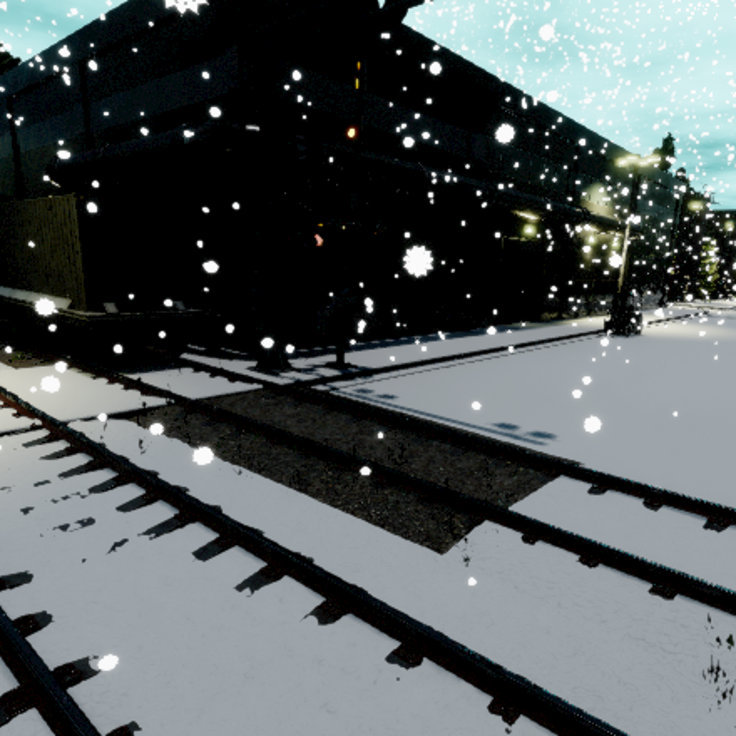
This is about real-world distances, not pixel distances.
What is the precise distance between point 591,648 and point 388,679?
1739 millimetres

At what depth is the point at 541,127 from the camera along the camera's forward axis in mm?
27488

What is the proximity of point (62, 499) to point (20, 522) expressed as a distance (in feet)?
2.11

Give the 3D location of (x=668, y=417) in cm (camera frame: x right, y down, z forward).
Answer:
(695, 117, 1175)

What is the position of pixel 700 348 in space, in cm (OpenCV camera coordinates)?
(1525, -82, 2339)

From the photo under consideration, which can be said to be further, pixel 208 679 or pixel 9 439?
pixel 9 439

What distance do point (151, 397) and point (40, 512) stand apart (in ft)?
17.0

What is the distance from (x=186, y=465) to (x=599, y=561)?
573 centimetres

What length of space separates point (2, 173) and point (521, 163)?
27.7m

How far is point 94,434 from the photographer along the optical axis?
9196 mm

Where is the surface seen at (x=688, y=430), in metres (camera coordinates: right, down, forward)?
(6.80, 1.35, 10.73)

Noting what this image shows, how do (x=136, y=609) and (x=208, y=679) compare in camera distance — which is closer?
(x=208, y=679)

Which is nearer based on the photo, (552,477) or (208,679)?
(208,679)

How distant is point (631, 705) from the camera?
3.47m

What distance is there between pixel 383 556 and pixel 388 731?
2224 mm

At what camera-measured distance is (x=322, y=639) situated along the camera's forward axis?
4247 mm

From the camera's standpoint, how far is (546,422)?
36.6ft

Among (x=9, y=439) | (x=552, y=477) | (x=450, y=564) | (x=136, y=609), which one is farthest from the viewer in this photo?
(x=9, y=439)

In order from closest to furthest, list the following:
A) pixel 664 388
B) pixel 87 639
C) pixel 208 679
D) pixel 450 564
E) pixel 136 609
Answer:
pixel 208 679
pixel 87 639
pixel 136 609
pixel 450 564
pixel 664 388

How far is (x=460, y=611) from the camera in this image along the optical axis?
4.56m

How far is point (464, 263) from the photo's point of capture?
2403 centimetres

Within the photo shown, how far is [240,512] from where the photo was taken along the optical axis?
21.1ft

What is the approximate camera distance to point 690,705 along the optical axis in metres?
3.53
